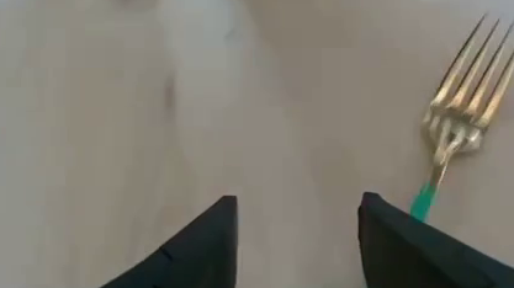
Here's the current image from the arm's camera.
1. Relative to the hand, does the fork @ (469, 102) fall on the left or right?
right
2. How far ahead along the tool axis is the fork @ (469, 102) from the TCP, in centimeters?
around 7.9 cm
